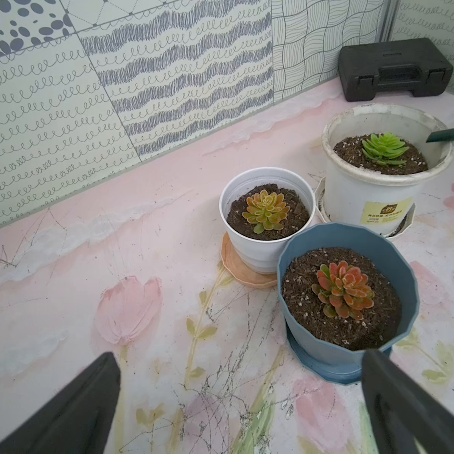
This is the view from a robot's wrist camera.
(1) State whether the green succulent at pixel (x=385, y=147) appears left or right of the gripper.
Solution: right
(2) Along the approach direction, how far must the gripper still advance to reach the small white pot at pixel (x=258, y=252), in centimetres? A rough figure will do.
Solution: 21 cm
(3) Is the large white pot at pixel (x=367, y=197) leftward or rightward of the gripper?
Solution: right
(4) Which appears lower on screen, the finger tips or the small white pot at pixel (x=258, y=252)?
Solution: the finger tips
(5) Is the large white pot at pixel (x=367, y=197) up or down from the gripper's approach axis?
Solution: down
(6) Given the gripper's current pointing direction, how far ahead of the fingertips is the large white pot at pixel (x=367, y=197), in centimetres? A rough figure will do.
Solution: 26 cm
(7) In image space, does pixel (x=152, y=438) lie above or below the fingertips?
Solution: below
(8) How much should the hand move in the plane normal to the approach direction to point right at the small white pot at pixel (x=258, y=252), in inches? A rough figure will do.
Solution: right: 1 in, down: 4 in
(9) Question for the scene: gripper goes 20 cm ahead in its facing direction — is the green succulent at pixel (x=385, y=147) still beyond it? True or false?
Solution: true
